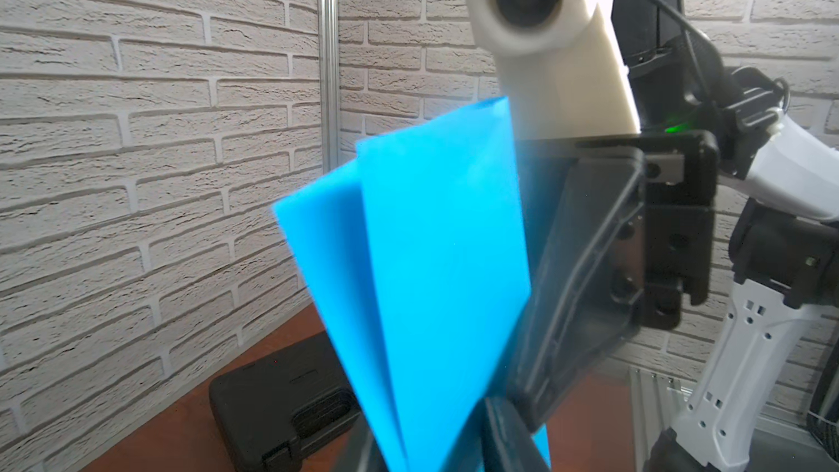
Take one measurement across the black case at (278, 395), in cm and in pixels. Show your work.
Physical size ≈ 16.9 cm
Edges: (262, 358), (305, 457)
Size in the image = √((305 - 262)² + (457 - 358)²) = 108 px
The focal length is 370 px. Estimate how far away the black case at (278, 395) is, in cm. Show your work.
Depth = focal length · physical size / size in the image = 370 · 16.9 / 108 = 57.9 cm
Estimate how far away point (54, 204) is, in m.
0.48
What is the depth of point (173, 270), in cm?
62.6
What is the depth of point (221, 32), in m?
0.65
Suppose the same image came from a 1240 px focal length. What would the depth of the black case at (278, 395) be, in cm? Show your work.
Depth = focal length · physical size / size in the image = 1240 · 16.9 / 108 = 194.0 cm
